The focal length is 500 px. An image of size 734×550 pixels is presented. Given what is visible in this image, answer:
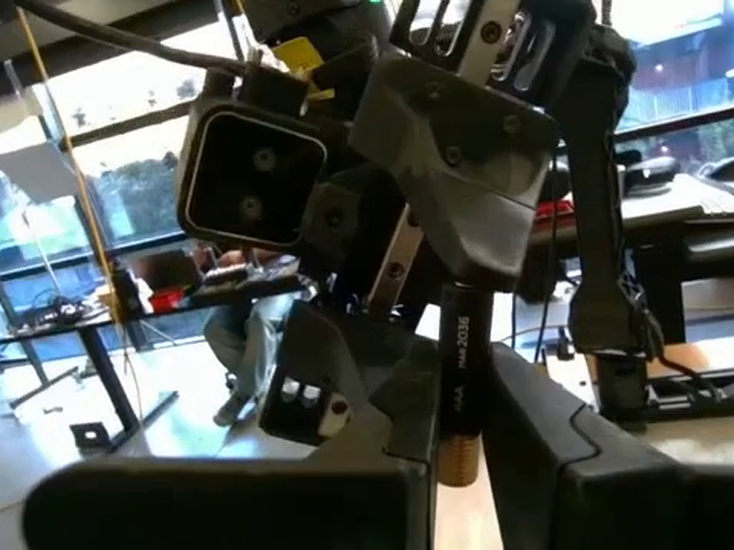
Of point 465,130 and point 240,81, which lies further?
point 240,81

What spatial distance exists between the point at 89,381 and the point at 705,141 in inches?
171.95

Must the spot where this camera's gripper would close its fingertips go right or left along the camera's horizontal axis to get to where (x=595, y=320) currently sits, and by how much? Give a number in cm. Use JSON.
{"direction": "right", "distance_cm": 22.9}

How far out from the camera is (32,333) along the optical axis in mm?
2288

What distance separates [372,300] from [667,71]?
10.945 ft

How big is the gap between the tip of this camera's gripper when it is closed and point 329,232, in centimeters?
7.5

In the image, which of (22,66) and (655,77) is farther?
(22,66)

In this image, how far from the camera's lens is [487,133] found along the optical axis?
0.441 feet

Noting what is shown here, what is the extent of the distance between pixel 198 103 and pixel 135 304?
2.255 m

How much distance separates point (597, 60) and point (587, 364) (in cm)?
39.4

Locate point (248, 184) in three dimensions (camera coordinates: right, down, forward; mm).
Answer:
(-40, -31, 172)

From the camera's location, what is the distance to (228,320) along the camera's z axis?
100.44 inches

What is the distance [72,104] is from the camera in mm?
3651

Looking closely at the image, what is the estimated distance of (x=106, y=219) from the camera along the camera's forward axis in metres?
3.763

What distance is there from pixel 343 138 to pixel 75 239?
162.28 inches

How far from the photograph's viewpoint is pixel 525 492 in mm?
63

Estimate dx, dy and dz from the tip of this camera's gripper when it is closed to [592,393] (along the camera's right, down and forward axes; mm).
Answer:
(262, 126, 484)

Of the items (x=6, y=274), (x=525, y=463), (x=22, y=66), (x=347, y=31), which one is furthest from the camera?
(x=6, y=274)

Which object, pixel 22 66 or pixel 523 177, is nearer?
pixel 523 177

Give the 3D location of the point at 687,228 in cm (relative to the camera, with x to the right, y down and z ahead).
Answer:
(57.4, -8.4, 84.9)

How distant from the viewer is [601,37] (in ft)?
1.342

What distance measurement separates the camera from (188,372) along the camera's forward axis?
11.193 feet

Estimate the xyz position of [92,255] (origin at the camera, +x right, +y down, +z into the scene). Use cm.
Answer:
(-199.4, -13.8, 372.5)

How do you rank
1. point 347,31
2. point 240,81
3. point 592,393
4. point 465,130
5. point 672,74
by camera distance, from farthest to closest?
1. point 672,74
2. point 592,393
3. point 347,31
4. point 240,81
5. point 465,130

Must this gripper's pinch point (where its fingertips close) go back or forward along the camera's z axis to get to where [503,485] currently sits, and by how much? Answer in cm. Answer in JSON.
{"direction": "back", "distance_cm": 3.3}

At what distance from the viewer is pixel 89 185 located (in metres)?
3.732

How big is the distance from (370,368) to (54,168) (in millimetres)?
3849
